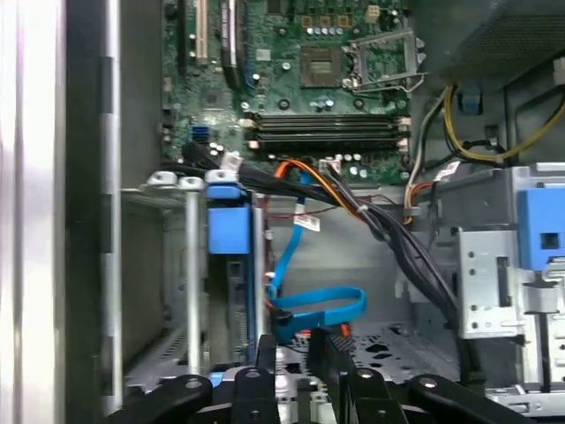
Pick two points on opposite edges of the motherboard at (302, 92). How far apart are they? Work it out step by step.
Actual size ≈ 24.5 cm
Opposite edges: (163, 92), (410, 92)
Size in the image = 410 − 163 = 247 px
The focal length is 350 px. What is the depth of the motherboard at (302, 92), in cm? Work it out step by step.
Distance = focal length × actual size / size in the image = 350 × 24.5 / 247 = 34.7 cm
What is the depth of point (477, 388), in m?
0.192
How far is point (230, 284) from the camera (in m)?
0.203
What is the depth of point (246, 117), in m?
0.330
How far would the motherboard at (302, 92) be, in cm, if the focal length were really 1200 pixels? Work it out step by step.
Distance = focal length × actual size / size in the image = 1200 × 24.5 / 247 = 119.0 cm
